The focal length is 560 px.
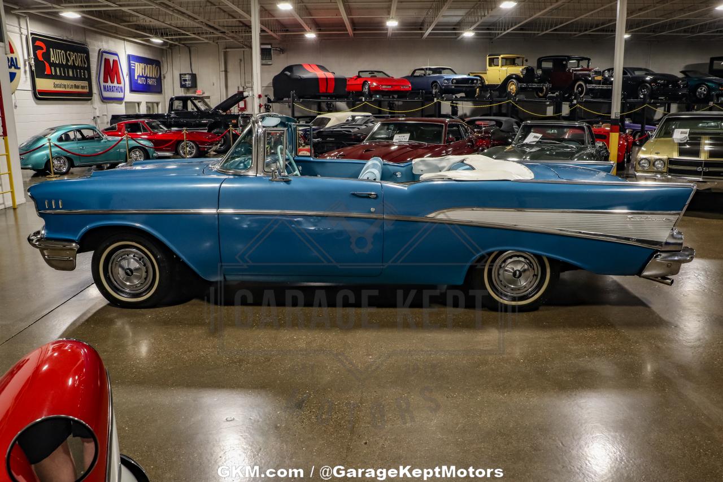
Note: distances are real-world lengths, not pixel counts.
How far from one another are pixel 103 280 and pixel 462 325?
2821 mm

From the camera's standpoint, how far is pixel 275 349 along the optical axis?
372 centimetres

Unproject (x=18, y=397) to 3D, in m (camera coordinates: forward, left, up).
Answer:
(1.41, 0.87, -0.40)

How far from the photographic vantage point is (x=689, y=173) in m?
8.48

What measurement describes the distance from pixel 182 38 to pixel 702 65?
25335mm

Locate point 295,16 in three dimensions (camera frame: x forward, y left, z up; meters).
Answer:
(20.77, 2.48, 8.39)

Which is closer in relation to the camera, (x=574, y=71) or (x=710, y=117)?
(x=710, y=117)

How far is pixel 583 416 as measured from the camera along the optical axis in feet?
9.50

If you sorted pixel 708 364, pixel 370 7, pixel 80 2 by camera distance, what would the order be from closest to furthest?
pixel 708 364 < pixel 80 2 < pixel 370 7

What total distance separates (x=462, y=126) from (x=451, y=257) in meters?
6.17

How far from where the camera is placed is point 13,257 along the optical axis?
20.2 ft

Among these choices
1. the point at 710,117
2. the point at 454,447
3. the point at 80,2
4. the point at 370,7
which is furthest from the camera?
the point at 370,7

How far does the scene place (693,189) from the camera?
3914mm

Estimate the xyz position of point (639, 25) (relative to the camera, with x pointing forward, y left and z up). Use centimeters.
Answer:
(2373, -1189, 920)

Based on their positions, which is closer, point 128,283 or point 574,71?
point 128,283

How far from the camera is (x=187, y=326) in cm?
410

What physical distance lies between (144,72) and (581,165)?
2319 centimetres

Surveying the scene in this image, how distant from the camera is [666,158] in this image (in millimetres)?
8688

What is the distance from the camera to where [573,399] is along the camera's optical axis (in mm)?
3068

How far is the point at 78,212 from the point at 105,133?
13.1 m

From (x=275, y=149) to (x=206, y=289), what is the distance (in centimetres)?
144

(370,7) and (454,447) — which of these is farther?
(370,7)

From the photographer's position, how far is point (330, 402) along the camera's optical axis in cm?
305
